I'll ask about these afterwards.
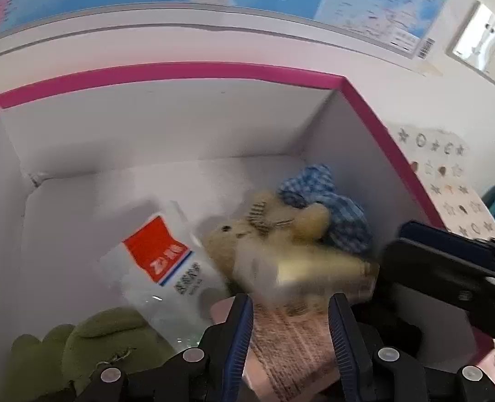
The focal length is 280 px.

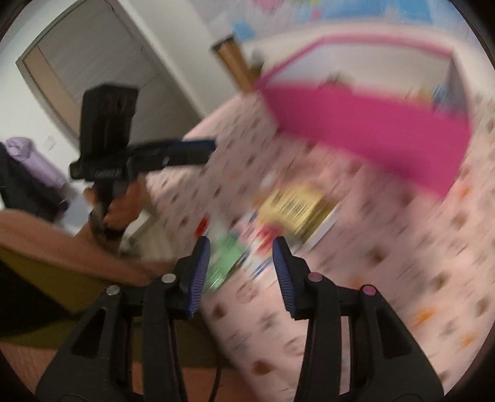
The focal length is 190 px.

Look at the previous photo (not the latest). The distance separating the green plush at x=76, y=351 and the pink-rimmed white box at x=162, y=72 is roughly 0.177m.
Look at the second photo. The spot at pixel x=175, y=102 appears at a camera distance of 1.300m.
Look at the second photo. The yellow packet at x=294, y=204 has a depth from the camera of 0.185m.
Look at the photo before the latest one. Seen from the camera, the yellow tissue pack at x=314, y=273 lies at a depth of 0.147m.
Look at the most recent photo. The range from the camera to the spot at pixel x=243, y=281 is 0.183m.
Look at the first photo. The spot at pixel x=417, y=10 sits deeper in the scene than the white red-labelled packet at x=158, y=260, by 0.055m.
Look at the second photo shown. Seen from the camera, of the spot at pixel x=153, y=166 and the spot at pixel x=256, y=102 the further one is the spot at pixel x=256, y=102.
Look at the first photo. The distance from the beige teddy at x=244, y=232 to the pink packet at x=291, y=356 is 0.088m.
